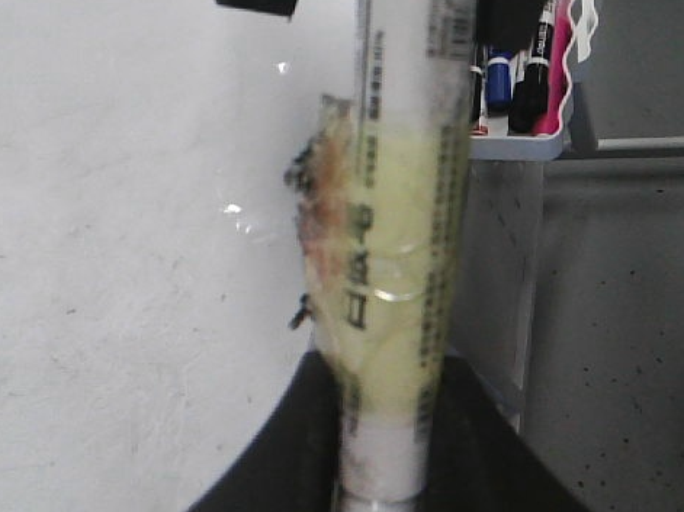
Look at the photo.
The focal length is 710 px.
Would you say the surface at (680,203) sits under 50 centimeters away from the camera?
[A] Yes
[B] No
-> [B]
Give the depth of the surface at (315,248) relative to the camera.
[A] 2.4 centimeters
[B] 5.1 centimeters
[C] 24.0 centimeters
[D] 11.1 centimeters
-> [D]
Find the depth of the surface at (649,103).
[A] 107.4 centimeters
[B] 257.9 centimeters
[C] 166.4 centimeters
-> [A]
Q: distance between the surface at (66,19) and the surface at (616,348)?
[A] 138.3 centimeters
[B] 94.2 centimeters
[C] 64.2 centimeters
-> [B]
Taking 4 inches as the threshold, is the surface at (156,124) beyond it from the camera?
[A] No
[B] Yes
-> [B]
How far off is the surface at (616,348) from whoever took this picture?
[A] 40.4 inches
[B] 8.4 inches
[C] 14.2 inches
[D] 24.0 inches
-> [A]
